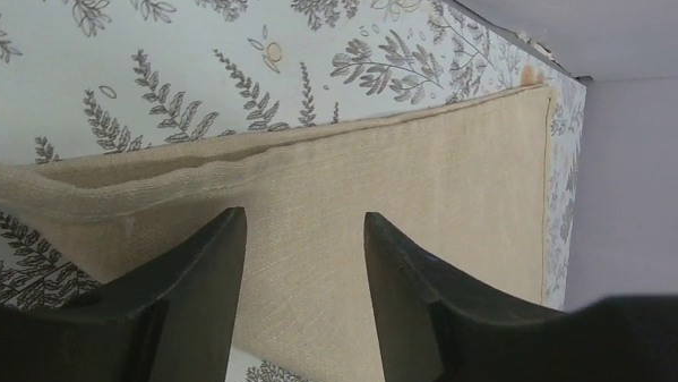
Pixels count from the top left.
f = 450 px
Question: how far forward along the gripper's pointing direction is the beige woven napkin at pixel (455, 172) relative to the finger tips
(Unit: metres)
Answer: The gripper's remaining advance to be level with the beige woven napkin at pixel (455, 172) is 0.109 metres.

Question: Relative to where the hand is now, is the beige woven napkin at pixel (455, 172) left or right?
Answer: To bring the tool in line with the beige woven napkin at pixel (455, 172), nudge it right.

